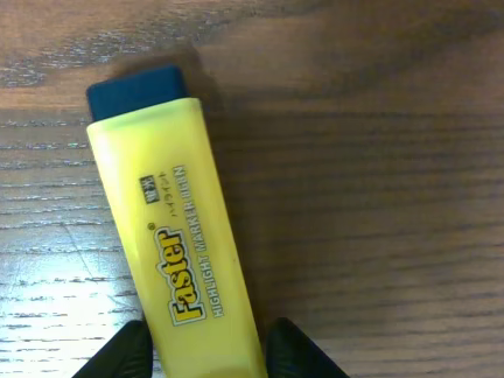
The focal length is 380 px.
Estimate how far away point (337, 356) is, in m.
0.104
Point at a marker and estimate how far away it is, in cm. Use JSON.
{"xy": [146, 132], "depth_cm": 7.9}
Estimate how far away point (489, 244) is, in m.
0.099
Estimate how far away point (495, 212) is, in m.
0.098
